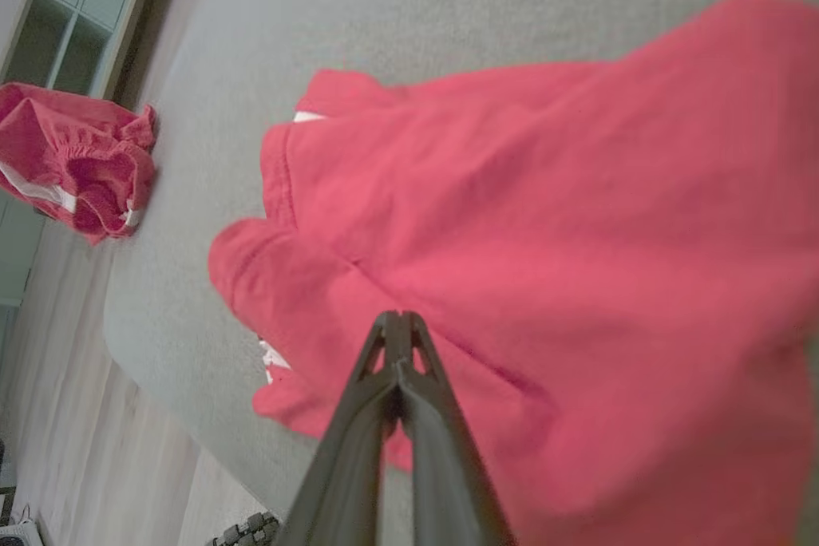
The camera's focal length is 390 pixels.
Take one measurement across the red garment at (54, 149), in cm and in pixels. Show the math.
Physical size ≈ 13.5 cm
Edges: (44, 212), (65, 93)
Apparent size = sqrt((65 - 44)^2 + (212 - 93)^2) = 121 px
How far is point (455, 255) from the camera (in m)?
0.147
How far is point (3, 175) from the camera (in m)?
0.405
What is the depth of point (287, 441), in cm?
23.4
